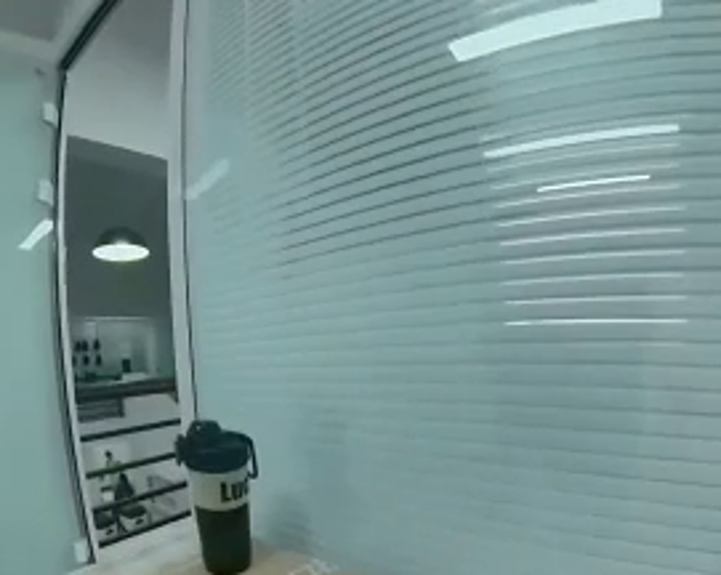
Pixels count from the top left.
### I need to know if the surface at (x=450, y=86) is closer than 30 cm to the camera. Answer in JSON.
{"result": false}

### Depth reading at the surface at (x=618, y=145), in cm? Answer in JSON.
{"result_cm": 37.9}

### In this picture, how far from the camera is the tumbler, in cm? Answer in JSON.
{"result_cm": 42.9}

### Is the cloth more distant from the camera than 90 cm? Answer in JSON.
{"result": null}

